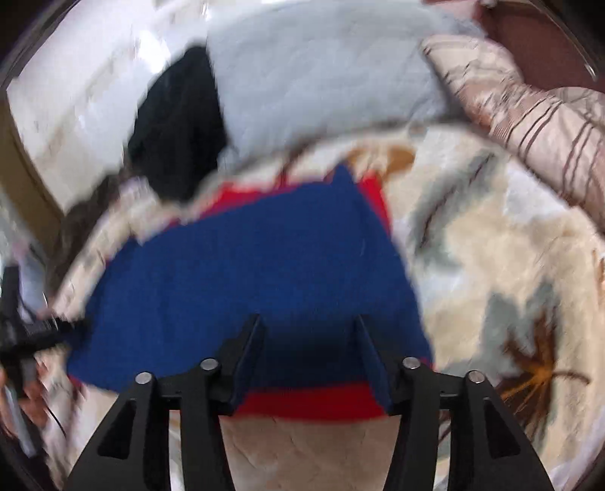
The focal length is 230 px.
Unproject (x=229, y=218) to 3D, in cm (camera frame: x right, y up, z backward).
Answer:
(-7.8, 4.0, -22.5)

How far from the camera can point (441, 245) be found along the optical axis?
153 millimetres

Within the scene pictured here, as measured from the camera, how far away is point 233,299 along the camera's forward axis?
15.8 centimetres

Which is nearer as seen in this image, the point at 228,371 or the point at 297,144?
the point at 228,371

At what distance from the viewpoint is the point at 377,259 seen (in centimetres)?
14.9

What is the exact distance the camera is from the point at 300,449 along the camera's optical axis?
3.85 inches

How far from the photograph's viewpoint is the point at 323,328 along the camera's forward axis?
5.12 inches

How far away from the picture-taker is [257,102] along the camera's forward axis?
0.32 meters

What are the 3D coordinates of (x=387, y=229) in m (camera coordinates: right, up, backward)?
(0.062, 0.022, -0.170)

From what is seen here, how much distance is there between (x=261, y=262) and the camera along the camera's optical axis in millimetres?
173

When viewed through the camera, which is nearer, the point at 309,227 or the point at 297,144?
the point at 309,227

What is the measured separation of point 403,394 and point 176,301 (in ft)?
0.59

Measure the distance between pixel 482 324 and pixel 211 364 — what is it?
0.466ft

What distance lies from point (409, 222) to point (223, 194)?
0.743ft

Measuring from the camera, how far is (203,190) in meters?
0.40

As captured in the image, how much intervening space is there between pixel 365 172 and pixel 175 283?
0.24 metres

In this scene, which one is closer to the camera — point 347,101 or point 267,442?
point 267,442
